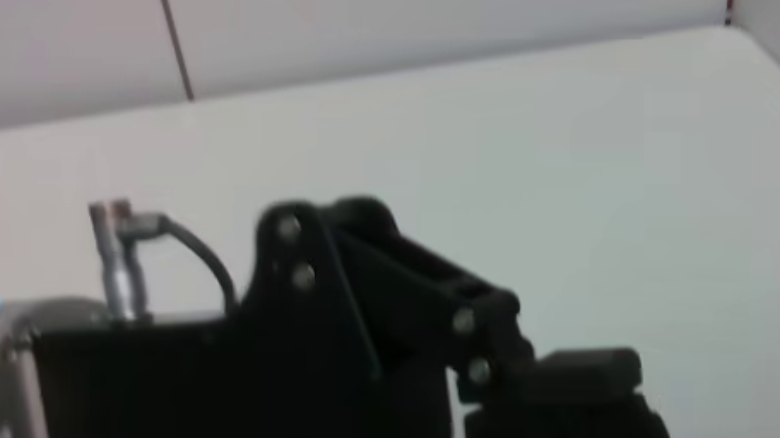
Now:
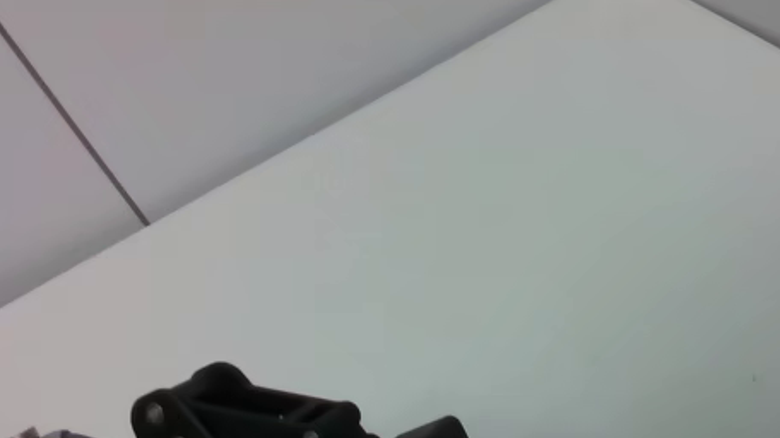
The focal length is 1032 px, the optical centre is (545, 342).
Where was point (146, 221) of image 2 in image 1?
[191, 97]
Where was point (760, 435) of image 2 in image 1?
out of view
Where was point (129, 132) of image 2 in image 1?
[212, 5]
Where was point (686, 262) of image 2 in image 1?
[729, 321]
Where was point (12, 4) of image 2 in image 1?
out of view
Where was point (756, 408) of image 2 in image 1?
out of view
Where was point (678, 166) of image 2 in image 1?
[744, 228]
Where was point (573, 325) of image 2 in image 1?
[599, 343]
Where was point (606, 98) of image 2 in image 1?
[689, 141]
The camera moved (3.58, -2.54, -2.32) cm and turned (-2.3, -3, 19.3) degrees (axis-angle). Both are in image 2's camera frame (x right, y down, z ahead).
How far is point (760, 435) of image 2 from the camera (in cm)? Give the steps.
Match in image 1: out of view, so can't triangulate
Depth ≈ 47.5 cm
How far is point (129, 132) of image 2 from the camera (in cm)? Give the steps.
Match in image 1: (212, 5)
Lens distortion: small
With the camera's turn undone = (212, 5) rotated by (2.3, 3, -19.3) degrees = (168, 86)
Parallax in y = 86 - 132 = -46 px
Pixels from centre = 86 - 342 = -256 px
Depth = (focal length * move down - pixels from centre * move ahead) / parallax = (1032 * (-2.54) - (-256) * (-2.32)) / (-46) = (-2621.28 - 593.92) / (-46) = -3215.2 / (-46) = 69.9 cm
